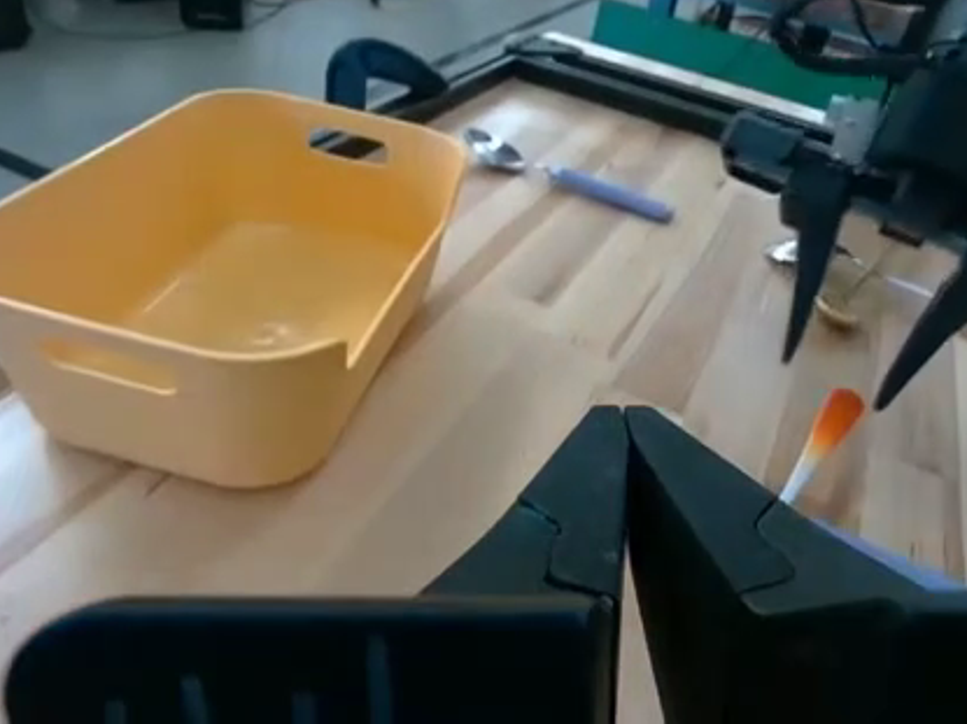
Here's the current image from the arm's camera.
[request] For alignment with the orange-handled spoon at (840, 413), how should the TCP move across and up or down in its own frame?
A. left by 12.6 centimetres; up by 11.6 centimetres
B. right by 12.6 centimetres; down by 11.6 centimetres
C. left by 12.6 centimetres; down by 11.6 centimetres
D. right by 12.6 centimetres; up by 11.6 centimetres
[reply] B
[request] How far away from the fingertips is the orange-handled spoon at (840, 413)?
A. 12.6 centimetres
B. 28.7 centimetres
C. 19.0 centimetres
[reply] B
